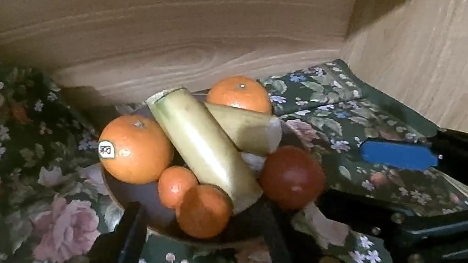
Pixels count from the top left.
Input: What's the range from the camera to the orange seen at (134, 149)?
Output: approx. 21.0 centimeters
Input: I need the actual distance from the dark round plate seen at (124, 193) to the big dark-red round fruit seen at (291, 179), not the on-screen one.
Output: approx. 12.8 centimeters
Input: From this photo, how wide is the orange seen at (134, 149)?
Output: approx. 5.7 centimeters
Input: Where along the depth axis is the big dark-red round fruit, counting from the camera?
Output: approx. 19.9 centimeters
